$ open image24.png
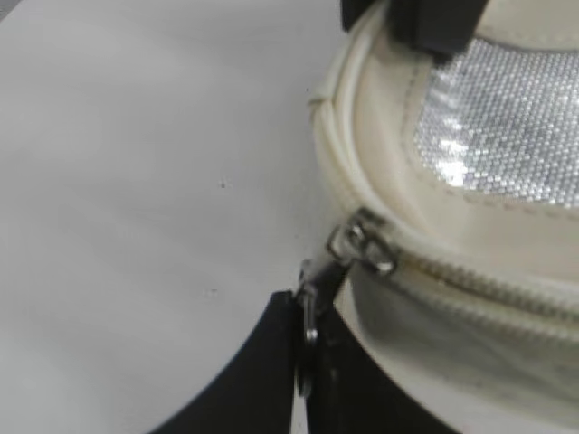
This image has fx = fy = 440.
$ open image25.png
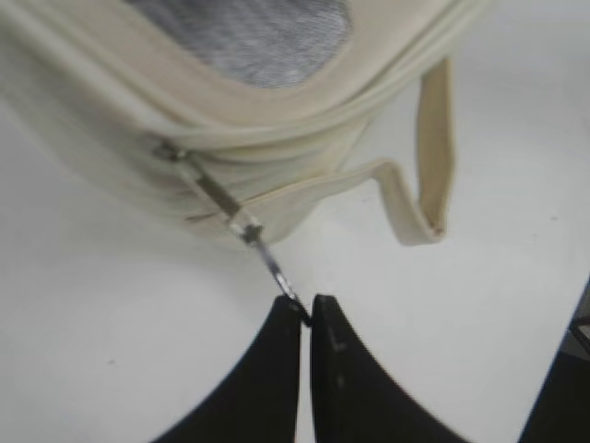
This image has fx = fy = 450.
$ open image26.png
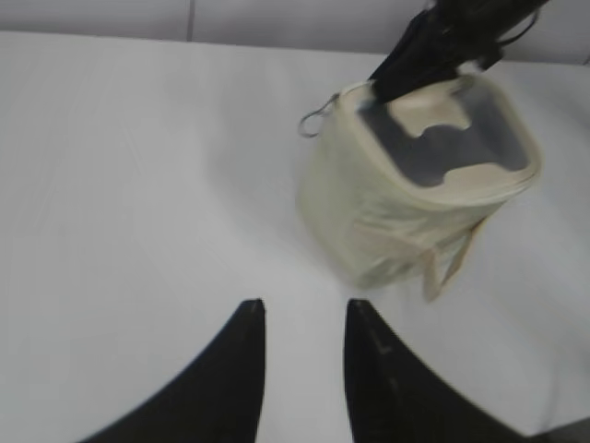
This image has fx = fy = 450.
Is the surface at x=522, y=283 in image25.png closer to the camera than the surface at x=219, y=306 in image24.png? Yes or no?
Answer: no
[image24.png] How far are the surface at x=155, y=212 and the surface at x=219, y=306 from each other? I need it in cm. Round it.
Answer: approximately 5 cm
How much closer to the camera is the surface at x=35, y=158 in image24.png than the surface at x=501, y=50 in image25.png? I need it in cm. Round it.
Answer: 3 cm
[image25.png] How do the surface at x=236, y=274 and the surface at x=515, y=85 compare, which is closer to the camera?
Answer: the surface at x=236, y=274
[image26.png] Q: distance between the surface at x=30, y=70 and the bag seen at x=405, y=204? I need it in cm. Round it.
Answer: approximately 42 cm
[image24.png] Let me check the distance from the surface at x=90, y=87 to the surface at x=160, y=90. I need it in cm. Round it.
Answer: approximately 4 cm
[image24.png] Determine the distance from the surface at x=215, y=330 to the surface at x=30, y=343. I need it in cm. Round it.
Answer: approximately 7 cm
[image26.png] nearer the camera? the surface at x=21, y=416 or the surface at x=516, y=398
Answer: the surface at x=21, y=416
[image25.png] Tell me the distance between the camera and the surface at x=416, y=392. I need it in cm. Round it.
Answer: approximately 20 cm
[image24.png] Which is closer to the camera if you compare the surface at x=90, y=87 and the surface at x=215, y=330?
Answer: the surface at x=215, y=330
